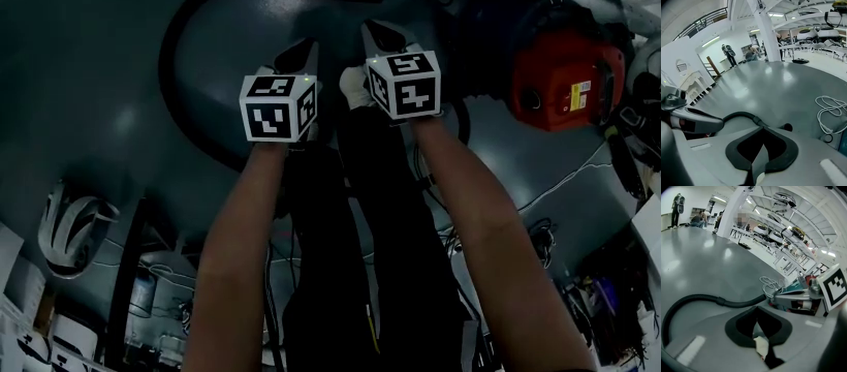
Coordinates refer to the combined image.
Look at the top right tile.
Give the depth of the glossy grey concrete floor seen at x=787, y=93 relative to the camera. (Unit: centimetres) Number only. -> 47.1
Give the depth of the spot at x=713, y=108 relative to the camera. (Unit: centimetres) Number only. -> 83.8
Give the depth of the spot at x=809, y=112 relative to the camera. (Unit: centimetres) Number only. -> 27.3
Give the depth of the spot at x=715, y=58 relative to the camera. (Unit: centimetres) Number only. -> 342.2
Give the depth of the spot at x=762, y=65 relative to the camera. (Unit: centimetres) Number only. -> 144.8
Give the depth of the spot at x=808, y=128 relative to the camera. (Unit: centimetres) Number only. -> 21.7
